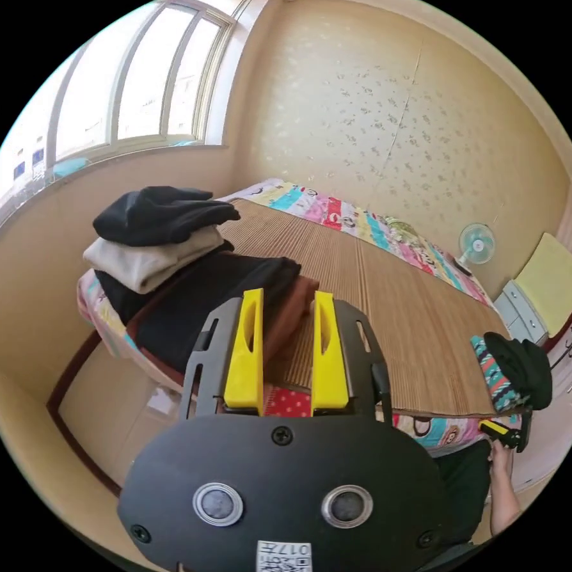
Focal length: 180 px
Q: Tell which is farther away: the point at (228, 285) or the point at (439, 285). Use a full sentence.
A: Of the point at (228, 285) and the point at (439, 285), the camera is farther from the point at (439, 285).
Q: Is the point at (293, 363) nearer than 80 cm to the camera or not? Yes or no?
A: yes
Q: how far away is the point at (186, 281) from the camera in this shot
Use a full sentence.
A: From the lens, the point at (186, 281) is about 38.2 cm away.
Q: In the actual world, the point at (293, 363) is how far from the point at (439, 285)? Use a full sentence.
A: distance from the point at (293, 363) to the point at (439, 285) is roughly 105.7 cm
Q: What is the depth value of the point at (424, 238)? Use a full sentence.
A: The distance from the camera to the point at (424, 238) is 150.6 cm.
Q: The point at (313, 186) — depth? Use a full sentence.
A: The depth of the point at (313, 186) is 160.1 cm.
